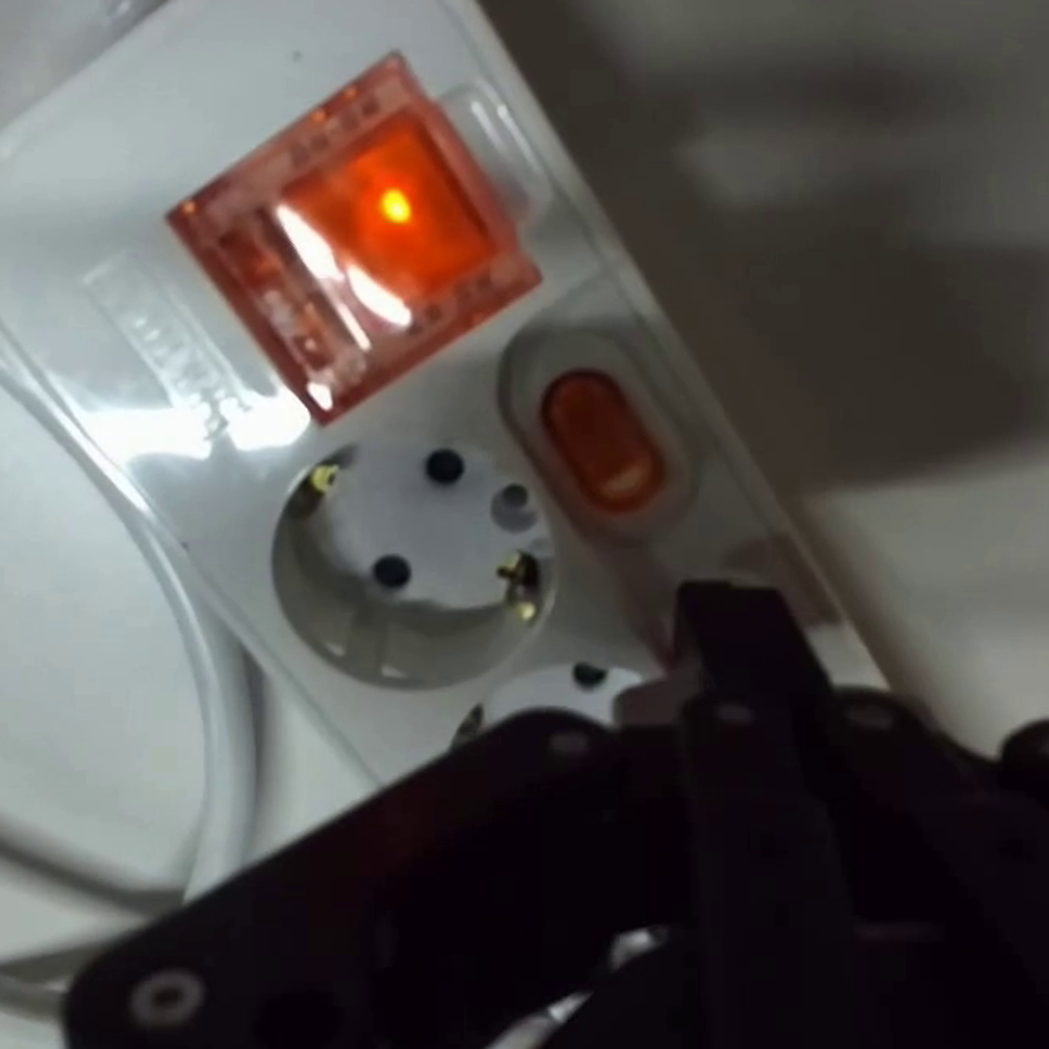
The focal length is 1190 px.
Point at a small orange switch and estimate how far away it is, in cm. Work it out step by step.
Location: (604, 441)
Edges: (557, 377), (644, 507)
Span in the image = √((644 - 557)² + (507 - 377)²) = 156 px
Physical span ≈ 2.2 cm
Distance from the camera = focal length · physical span / span in the image = 1190 · 2.2 / 156 = 16.8 cm
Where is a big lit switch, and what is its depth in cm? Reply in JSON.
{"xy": [412, 235], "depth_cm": 14.8}
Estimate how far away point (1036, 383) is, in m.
0.201
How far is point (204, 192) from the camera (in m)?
0.145
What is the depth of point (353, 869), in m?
0.100
